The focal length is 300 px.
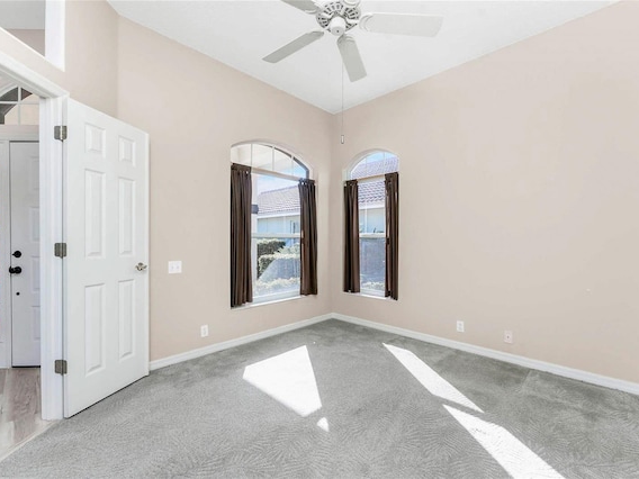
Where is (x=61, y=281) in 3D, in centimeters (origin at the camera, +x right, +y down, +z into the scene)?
(-181, 30, 220)

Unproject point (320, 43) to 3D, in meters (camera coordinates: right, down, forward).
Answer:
(0.01, -1.98, 3.04)

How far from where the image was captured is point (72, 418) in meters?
2.15

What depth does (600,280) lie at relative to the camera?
2.52 m

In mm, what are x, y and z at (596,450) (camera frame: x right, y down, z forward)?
(1659, 1259, 1734)

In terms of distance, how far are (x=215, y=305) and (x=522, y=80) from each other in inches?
157

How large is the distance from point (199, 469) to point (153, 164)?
2.55 m

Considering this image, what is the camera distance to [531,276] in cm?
288

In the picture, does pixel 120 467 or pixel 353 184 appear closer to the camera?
pixel 120 467

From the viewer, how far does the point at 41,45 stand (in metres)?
3.05

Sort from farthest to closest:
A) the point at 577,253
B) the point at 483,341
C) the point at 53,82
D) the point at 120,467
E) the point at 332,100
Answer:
1. the point at 332,100
2. the point at 483,341
3. the point at 577,253
4. the point at 53,82
5. the point at 120,467

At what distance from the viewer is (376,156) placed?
14.2 ft

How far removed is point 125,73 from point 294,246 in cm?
274

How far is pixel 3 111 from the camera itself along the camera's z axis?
3.16 m

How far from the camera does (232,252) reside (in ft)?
11.9

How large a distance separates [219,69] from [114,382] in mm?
3273

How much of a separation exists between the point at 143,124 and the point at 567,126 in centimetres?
394

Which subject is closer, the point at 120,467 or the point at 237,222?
the point at 120,467

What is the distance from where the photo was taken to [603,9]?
8.15 feet

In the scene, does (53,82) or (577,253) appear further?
(577,253)

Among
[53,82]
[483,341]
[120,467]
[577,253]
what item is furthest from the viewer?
[483,341]

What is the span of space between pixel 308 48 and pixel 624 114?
2.90 meters

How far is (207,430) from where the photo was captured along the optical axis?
2.01 m
